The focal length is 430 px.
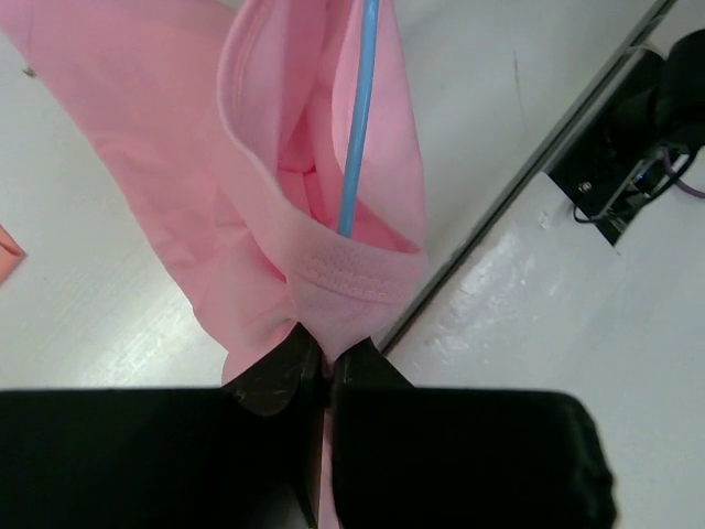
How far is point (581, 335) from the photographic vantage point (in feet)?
1.517

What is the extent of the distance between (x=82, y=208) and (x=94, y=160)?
0.044 meters

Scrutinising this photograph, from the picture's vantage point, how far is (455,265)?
0.437 m

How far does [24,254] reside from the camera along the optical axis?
36.2 cm

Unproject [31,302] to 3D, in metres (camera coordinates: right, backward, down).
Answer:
(-0.271, -0.362, 0.029)

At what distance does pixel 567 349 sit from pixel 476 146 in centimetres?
23.6

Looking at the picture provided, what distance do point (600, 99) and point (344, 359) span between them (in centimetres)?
51.1

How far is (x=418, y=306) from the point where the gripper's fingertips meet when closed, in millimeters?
292

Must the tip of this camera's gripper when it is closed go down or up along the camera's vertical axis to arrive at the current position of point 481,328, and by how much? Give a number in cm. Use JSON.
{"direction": "down", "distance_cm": 4.4}

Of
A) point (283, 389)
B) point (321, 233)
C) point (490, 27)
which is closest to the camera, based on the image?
point (283, 389)

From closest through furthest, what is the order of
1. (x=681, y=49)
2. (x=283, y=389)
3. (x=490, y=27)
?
(x=283, y=389) → (x=681, y=49) → (x=490, y=27)

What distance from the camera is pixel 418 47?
1.434 ft

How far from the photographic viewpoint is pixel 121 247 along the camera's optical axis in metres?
0.377

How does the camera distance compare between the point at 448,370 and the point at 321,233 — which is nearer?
the point at 321,233

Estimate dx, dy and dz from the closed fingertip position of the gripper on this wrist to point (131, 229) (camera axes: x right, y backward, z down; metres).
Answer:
(-0.189, -0.230, -0.051)

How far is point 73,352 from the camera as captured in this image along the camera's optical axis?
0.367 m

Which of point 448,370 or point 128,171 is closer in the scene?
point 128,171

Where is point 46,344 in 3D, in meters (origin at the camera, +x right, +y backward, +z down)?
(-0.259, -0.363, 0.064)

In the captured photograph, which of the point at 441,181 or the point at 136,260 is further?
the point at 441,181

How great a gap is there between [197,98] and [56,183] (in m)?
0.142

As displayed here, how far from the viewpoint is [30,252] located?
36.2 centimetres

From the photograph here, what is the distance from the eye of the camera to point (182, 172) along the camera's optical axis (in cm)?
38.9

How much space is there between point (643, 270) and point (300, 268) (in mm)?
504

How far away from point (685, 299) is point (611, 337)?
0.359 feet

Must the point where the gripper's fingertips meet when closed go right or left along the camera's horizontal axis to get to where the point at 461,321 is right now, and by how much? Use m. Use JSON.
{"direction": "right", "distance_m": 0.114}

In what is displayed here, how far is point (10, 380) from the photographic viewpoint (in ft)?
1.171

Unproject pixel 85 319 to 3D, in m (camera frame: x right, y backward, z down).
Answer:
(-0.230, -0.369, 0.043)
